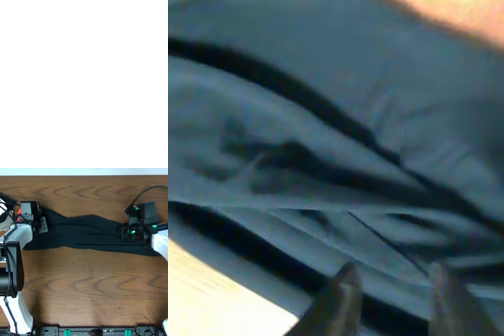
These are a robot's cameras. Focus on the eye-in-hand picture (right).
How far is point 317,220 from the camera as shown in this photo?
0.193 metres

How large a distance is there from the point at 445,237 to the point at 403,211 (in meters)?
0.023

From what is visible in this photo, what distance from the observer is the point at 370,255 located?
0.576 ft

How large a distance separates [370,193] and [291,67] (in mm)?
89

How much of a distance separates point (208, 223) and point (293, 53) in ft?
0.388

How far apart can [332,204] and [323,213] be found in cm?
1.2

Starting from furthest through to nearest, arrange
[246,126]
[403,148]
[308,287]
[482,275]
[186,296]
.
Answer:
[186,296]
[246,126]
[308,287]
[403,148]
[482,275]

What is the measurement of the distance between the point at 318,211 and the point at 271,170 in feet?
0.122

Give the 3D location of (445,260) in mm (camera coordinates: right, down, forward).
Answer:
(50, 43, 158)

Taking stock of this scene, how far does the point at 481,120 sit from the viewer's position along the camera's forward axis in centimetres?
15.3

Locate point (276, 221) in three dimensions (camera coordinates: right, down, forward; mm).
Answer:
(-32, 30, 208)

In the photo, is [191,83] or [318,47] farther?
[191,83]

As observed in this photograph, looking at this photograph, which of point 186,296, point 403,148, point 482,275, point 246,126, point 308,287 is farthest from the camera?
point 186,296

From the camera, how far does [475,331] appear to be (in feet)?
0.197

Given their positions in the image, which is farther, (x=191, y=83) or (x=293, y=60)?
(x=191, y=83)

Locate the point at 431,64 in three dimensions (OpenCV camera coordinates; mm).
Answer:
(46, -50, 165)

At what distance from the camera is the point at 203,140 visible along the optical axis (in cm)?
23.9

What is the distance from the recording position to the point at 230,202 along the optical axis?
21.7 centimetres

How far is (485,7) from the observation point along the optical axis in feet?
0.501

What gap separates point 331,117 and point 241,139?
6.2 centimetres

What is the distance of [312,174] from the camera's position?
0.645 feet

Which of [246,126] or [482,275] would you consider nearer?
[482,275]

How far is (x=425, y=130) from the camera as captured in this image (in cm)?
16.6
